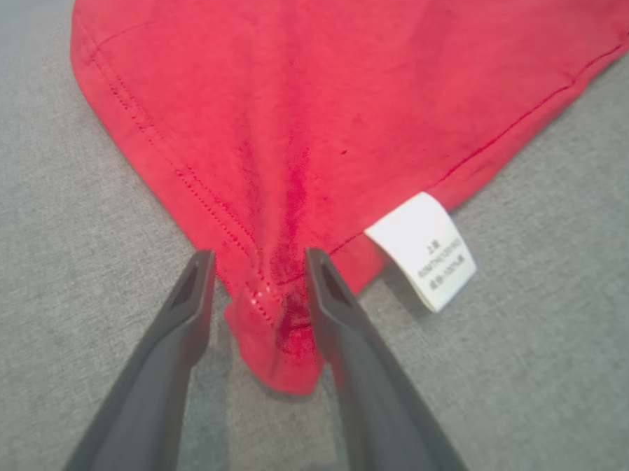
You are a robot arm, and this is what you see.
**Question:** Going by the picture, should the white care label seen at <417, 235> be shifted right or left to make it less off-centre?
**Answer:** left

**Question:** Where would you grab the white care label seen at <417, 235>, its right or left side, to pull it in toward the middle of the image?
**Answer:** left

